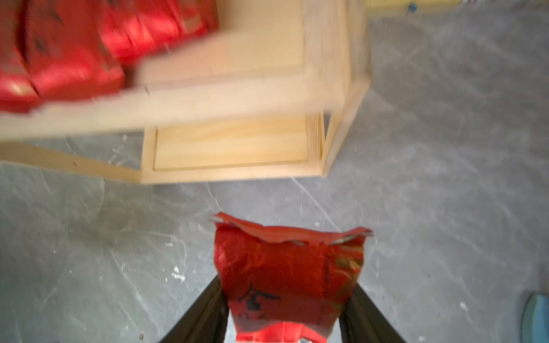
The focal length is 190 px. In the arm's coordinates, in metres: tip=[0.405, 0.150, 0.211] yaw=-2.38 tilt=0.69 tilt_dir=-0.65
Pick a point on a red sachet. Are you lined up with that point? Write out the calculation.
Red sachet: at (75, 70)
Going straight down, the gripper lands at: (298, 239)
Error right in the image ≈ -0.120 m
Error up in the image ≈ 0.107 m
Image right, in the arm's axes = (cos(yaw), sin(yaw)) = (cos(-2.38), sin(-2.38)) = (-0.724, -0.690)
Image up, in the arm's axes = (-sin(yaw), cos(yaw)) = (0.690, -0.724)
Move = error right × image right + error up × image up = -0.120 × (-0.724, -0.690) + 0.107 × (0.690, -0.724) = (0.161, 0.005) m
Goal = tip + move = (0.405, 0.150) + (0.161, 0.005) = (0.566, 0.155) m
Length of the move = √(0.161² + 0.005²) = 0.161 m
Lined up (within 0.02 m)? 0.161 ≥ 0.02, so no
